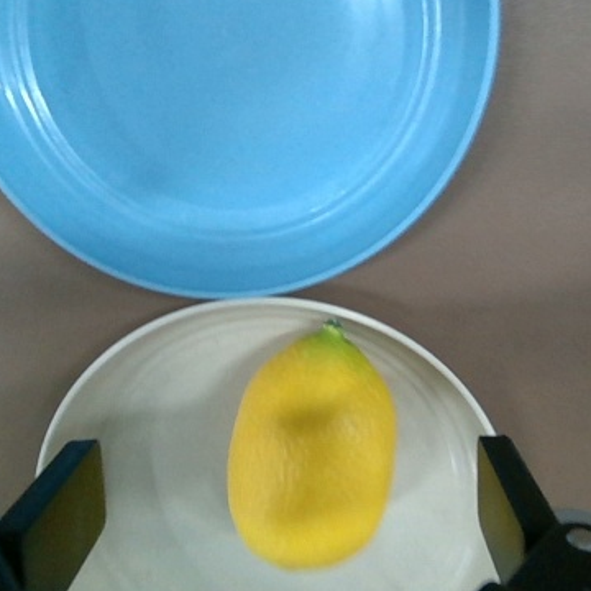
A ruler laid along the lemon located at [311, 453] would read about 85 mm.
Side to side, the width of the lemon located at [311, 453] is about 59 mm.
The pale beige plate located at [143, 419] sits 272 mm from the camera.
